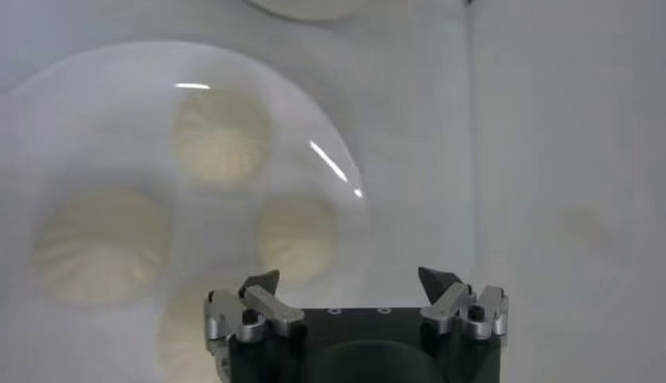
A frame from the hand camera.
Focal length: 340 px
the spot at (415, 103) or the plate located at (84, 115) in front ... the plate located at (84, 115)
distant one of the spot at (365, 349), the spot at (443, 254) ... the spot at (443, 254)
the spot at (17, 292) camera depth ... 8.9 in
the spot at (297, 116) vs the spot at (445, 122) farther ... the spot at (445, 122)
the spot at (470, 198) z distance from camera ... 19.2 in
